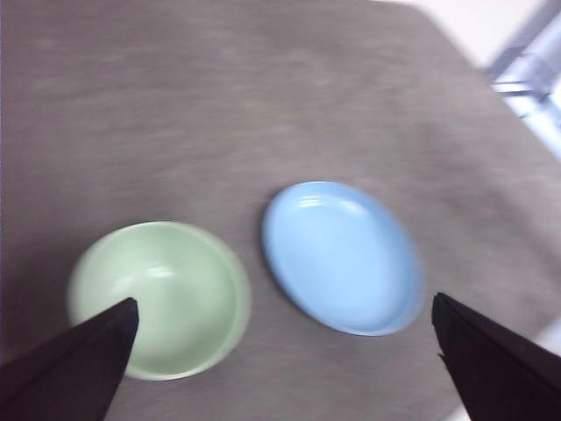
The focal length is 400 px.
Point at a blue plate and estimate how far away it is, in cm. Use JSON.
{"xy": [339, 254], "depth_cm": 49.4}
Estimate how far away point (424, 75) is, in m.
0.874
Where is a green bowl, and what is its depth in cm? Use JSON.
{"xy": [186, 280], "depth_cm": 39.6}
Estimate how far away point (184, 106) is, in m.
0.537
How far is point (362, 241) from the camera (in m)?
0.521
